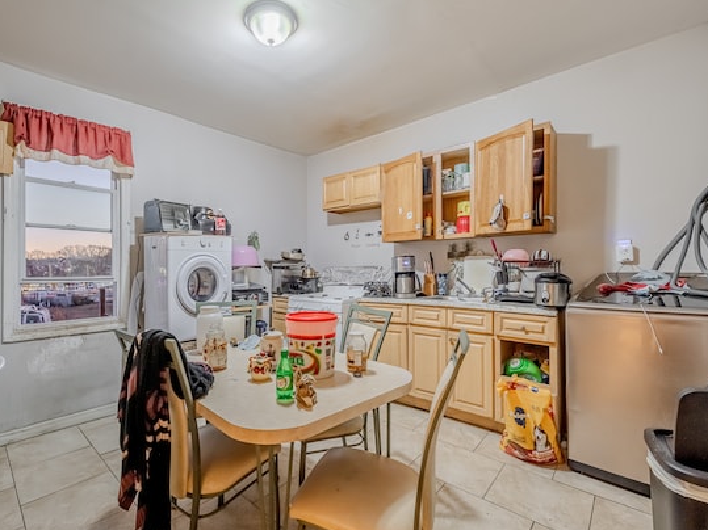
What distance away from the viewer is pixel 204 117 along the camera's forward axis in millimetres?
3504

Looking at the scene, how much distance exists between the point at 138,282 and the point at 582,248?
3.75m

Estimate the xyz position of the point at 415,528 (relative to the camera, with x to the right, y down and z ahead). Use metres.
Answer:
(0.17, 0.76, 1.03)

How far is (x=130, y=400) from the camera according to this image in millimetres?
1179

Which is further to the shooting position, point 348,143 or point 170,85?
point 348,143

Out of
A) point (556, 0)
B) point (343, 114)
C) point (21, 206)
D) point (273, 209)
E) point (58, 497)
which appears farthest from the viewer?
point (273, 209)

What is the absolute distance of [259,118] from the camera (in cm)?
359

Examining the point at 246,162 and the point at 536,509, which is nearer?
the point at 536,509

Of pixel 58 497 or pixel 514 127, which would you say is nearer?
pixel 58 497

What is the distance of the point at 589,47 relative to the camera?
2.68 m

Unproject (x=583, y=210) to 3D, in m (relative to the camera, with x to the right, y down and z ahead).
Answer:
(1.77, -0.42, 2.90)

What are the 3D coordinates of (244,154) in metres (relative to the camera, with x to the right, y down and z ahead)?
(-1.30, -1.31, 4.11)

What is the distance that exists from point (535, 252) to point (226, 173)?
126 inches

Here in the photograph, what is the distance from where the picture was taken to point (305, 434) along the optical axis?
3.40 feet

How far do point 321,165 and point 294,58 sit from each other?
7.15 ft

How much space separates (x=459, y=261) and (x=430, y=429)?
8.62 ft

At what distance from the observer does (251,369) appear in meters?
1.43

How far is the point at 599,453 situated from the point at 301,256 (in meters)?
3.23

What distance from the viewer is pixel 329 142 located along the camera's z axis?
4.38 metres

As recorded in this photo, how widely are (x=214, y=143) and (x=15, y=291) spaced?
89.3 inches

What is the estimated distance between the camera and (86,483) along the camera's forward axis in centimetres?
194

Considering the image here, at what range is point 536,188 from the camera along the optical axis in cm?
292

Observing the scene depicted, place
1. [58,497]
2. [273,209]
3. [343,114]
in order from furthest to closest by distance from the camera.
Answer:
[273,209] > [343,114] > [58,497]
